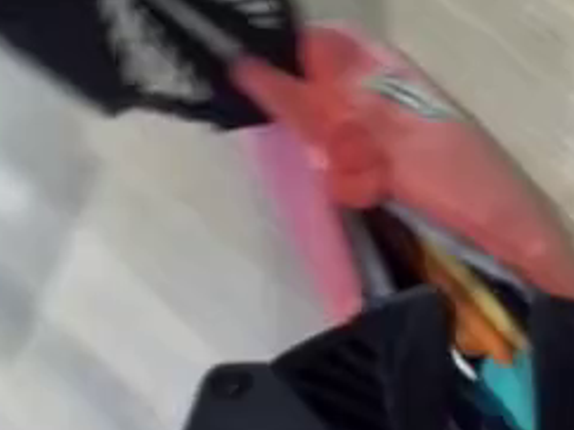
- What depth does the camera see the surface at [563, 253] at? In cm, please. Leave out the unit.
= 31
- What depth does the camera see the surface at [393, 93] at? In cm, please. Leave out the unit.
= 35
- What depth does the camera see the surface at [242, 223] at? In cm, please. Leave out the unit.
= 43
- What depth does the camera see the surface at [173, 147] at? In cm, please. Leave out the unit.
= 44
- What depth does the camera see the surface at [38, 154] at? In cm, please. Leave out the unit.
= 47
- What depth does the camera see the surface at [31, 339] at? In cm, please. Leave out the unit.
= 48
